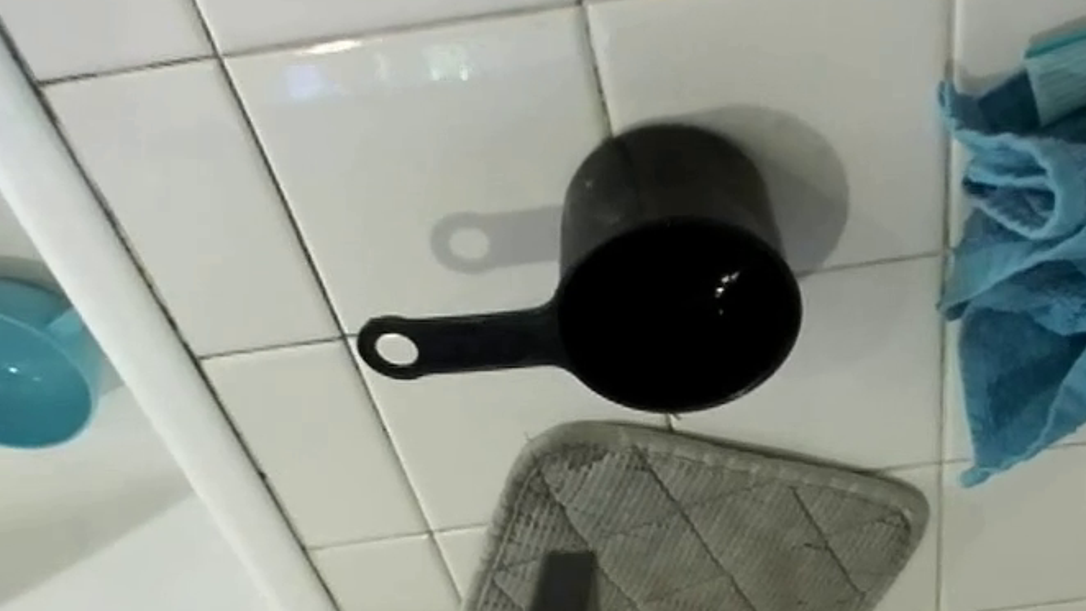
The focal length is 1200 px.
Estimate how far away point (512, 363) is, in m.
0.376
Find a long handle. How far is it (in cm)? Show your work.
Position in the image: (494, 339)
Endpoints: (358, 349), (558, 337)
Size in the image = √((558 − 358)² + (349 − 337)²) = 200 px
Physical size ≈ 6.4 cm
Depth = focal length × physical size ÷ size in the image = 1200 × 6.4 ÷ 200 = 38.4 cm
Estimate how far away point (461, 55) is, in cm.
36.7
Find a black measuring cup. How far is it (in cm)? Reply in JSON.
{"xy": [670, 317], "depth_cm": 38.8}
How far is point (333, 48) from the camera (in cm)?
36.2
